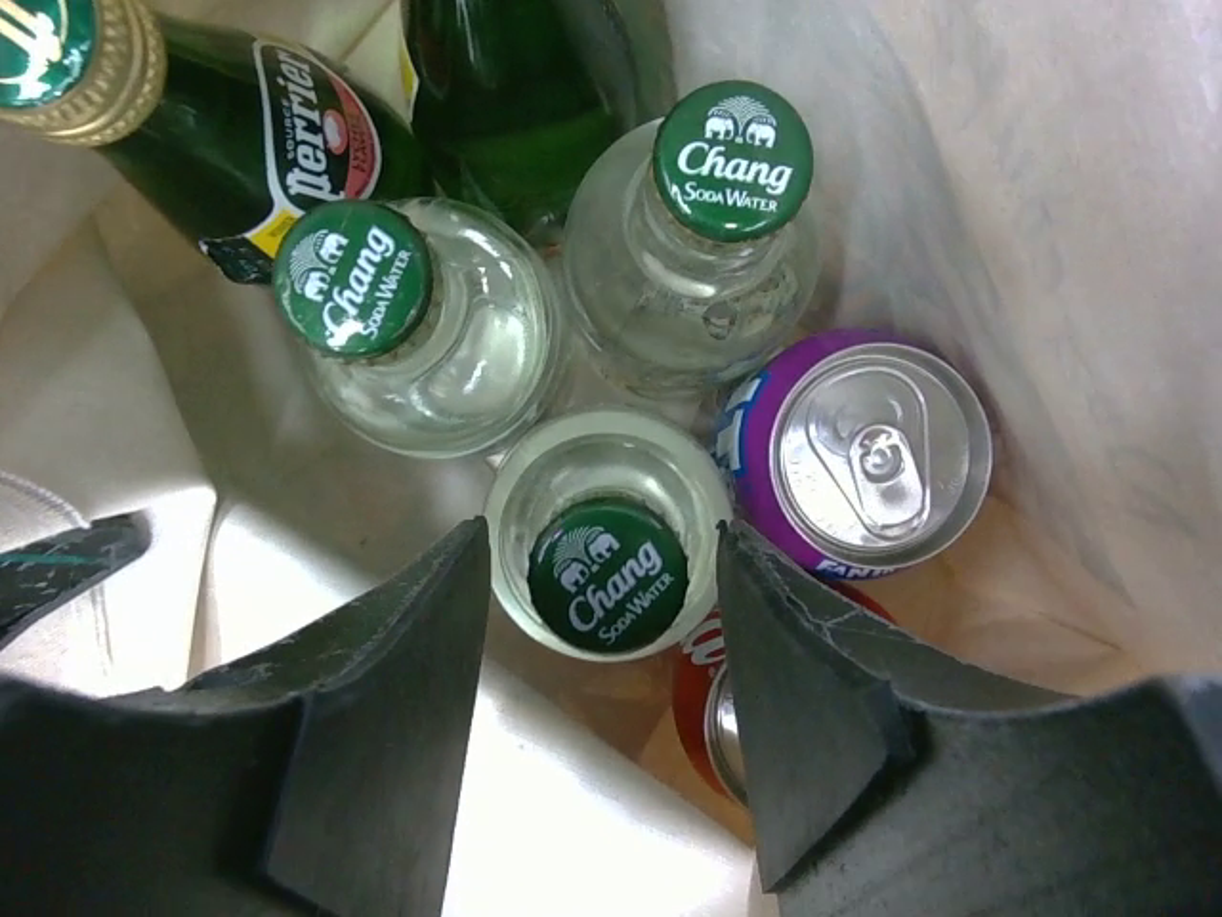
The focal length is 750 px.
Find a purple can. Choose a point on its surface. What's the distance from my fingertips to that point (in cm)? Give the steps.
Where the fingertips would meet: at (601, 545), depth ≈ 14.9 cm
Purple can: at (854, 447), depth ≈ 17.7 cm
Ahead = object depth - fingertip depth = 17.7 - 14.9 = 2.8 cm
Right of the fingertips ≈ 6.0 cm
Down from the fingertips ≈ -2.0 cm
Straight-line distance = sqrt(ahead^2 + right^2 + down^2) = sqrt(2.8^2 + 6.0^2 + (-2.0)^2) = 6.9 cm
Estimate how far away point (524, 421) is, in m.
0.189
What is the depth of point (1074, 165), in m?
0.103
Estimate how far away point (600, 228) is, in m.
0.163
